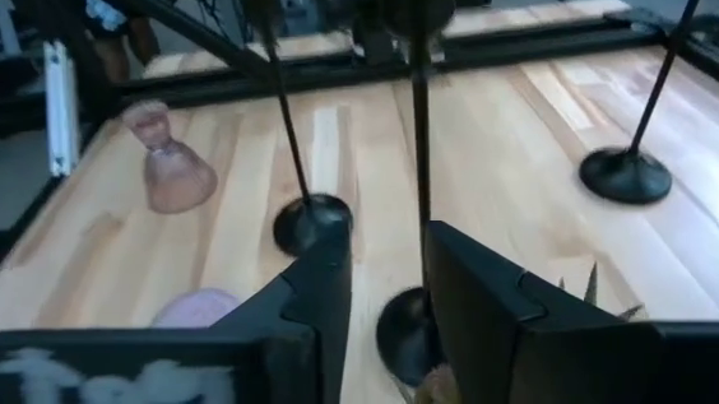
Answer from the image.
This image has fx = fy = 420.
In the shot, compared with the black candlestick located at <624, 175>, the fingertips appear lower.
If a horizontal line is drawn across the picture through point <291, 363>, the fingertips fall above it.
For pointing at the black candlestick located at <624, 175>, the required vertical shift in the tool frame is down.
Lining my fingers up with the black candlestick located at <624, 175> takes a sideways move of 0.207 m to the right.
